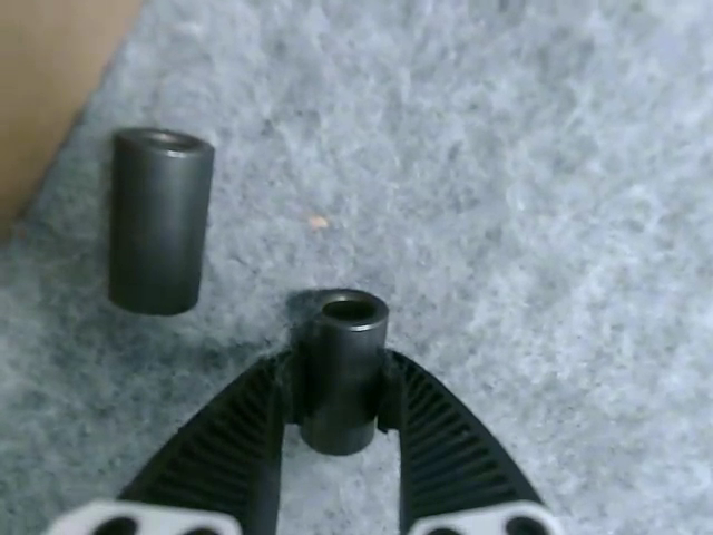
Measured from the camera, the black sleeve at (340,347) is eleven centimetres away.
From where the picture was taken, pixel (553,410) is about fifteen centimetres away.
Along the camera's viewing axis, pixel (235,157) is twelve centimetres out.
The vector from the black sleeve at (340,347) to pixel (284,157) has a length of five centimetres.
The picture puts pixel (501,366) at a depth of fourteen centimetres.
The distance from the camera to pixel (284,157) is twelve centimetres.
